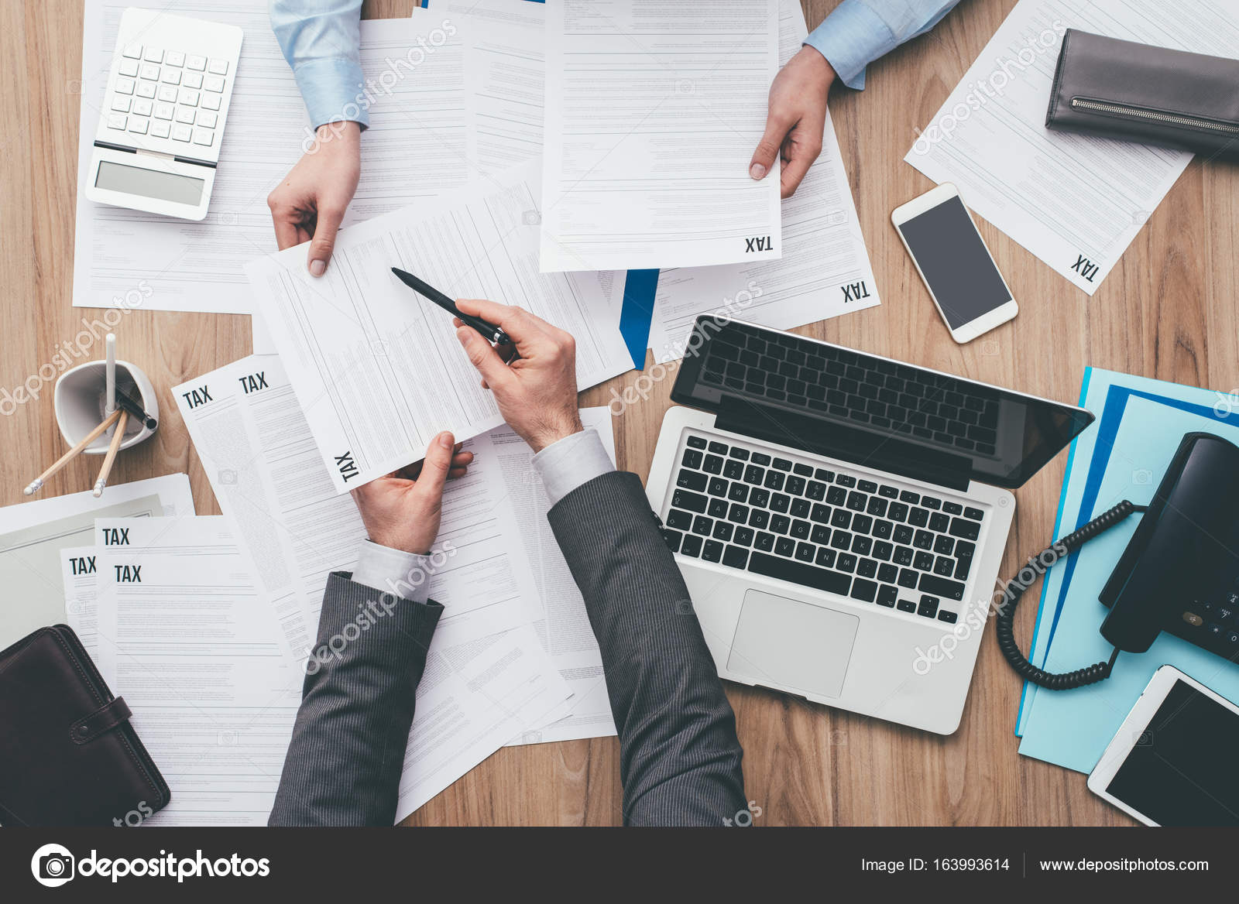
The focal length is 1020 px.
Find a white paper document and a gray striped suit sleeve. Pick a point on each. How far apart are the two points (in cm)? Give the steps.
White paper document: at (414, 344), depth ≈ 88.1 cm
Gray striped suit sleeve: at (650, 659), depth ≈ 81.3 cm
Gap in the image plane ≈ 32.8 cm
Depth gap = 88.1 − 81.3 = 6.8 cm
Total distance = √(gap in the image plane² + depth gap²) = √(32.8² + 6.8²) = 33.5 cm
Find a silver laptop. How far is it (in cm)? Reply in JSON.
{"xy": [844, 514], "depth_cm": 88.5}
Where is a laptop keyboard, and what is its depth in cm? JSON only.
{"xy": [821, 528], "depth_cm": 88.6}
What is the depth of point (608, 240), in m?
0.880
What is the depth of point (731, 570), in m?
0.886
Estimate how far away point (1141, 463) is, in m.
0.916
